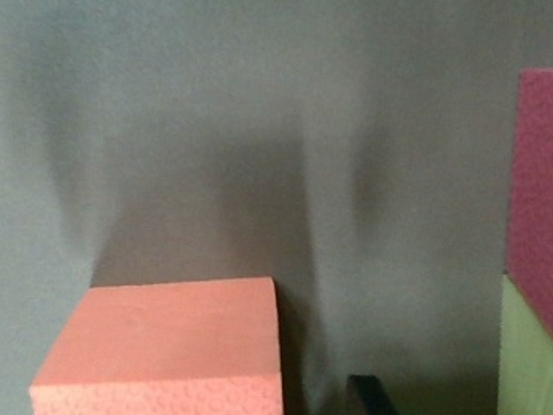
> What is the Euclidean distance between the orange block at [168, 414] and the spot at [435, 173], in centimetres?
It's about 10.3 cm.
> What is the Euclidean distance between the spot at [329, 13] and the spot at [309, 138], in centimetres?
It's about 3.6 cm.
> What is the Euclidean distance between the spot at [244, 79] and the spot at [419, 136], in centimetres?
It's about 5.4 cm.
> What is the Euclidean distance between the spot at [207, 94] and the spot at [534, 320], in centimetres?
It's about 10.7 cm.
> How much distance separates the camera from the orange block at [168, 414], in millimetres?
140 mm or so.
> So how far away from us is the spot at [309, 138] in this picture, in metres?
It's roughly 0.185 m from the lens.
